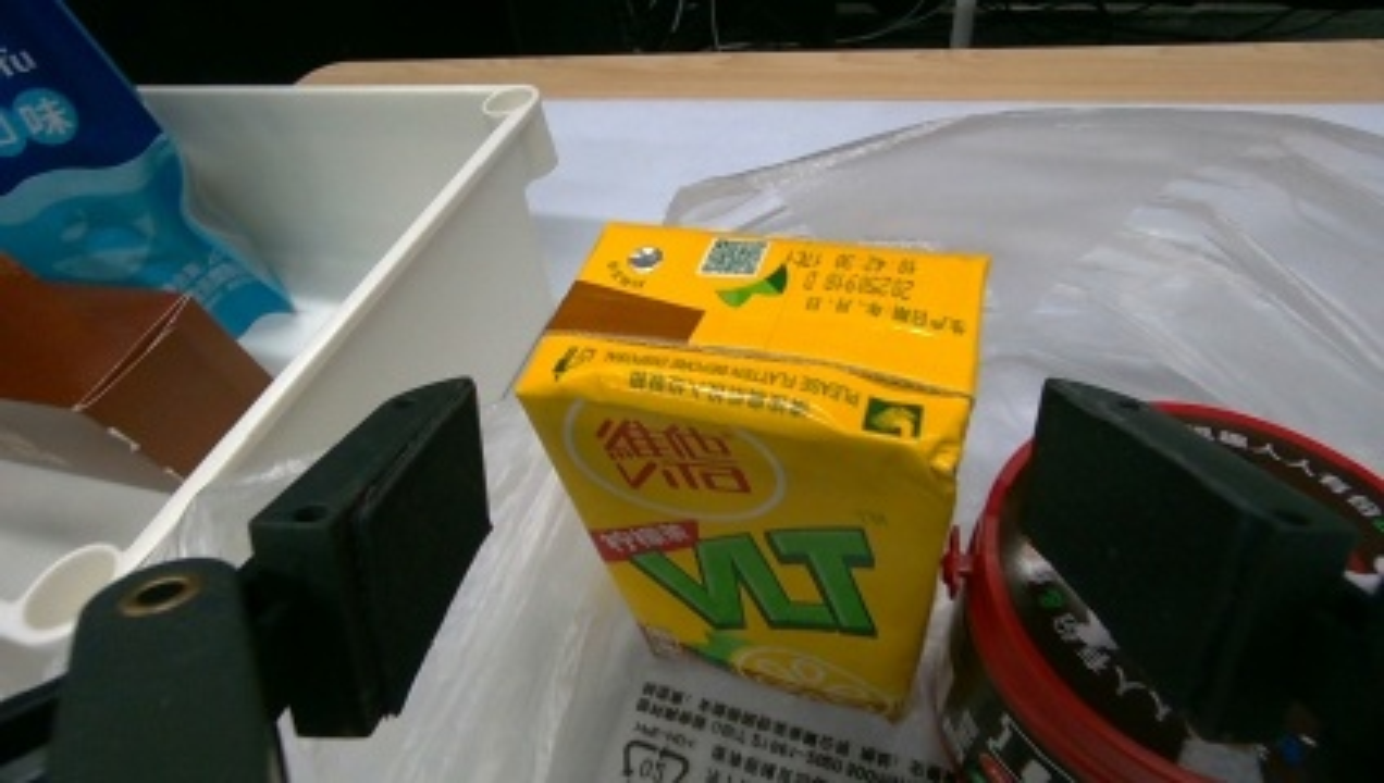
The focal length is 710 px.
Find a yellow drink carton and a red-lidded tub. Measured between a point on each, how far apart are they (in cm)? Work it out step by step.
Yellow drink carton: pixel (768, 406), depth ~ 9.2 cm
Red-lidded tub: pixel (1000, 693), depth ~ 11.1 cm
Difference across the image ~ 6.0 cm
Depth difference = 11.1 - 9.2 = 1.9 cm
Distance = sqrt(difference across the image**2 + depth difference**2) = sqrt(6.0**2 + 1.9**2) = 6.3 cm
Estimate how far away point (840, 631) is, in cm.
13.0
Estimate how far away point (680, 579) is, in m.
0.138
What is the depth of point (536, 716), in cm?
15.6
